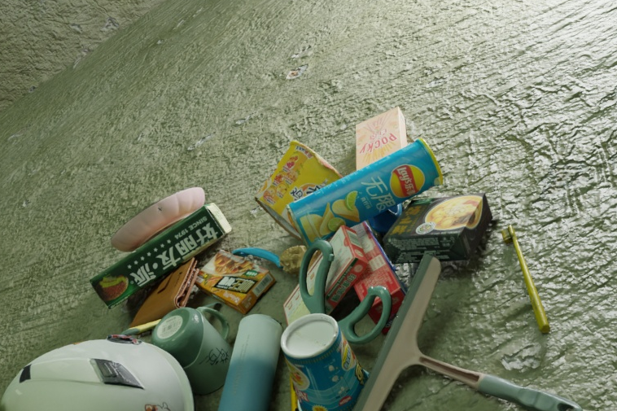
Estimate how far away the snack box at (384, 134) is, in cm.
126.7
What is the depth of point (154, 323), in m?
1.098
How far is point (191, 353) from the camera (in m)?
1.019
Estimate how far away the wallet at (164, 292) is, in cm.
123.1
